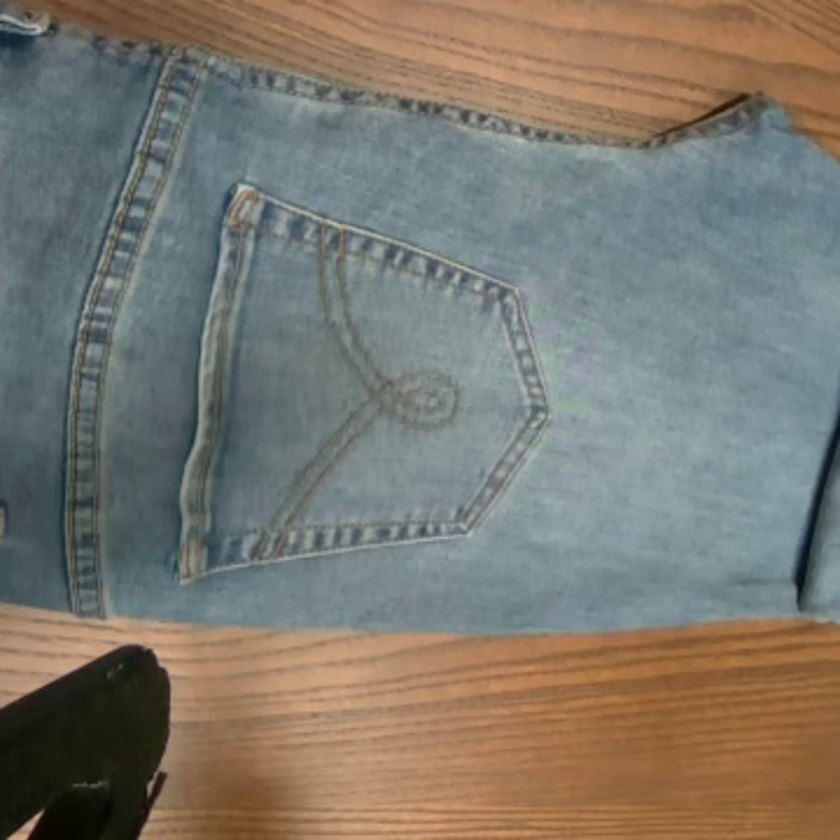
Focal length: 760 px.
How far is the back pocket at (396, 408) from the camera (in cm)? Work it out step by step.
Physical size: about 14.2 cm
Endpoints: (199, 380), (543, 430)
Size in pixels = sqrt((543 - 199)^2 + (430 - 380)^2) = 348 px
Depth = focal length * physical size / size in pixels = 760 * 14.2 / 348 = 31.0 cm
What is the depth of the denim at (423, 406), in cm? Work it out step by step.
Physical size: about 22.4 cm
Endpoints: (396, 629), (461, 108)
Size in pixels = sqrt((461 - 396)^2 + (629 - 108)^2) = 525 px
Depth = focal length * physical size / size in pixels = 760 * 22.4 / 525 = 32.4 cm
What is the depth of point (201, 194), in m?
0.273
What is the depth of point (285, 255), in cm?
28.8
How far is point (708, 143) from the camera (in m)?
0.341
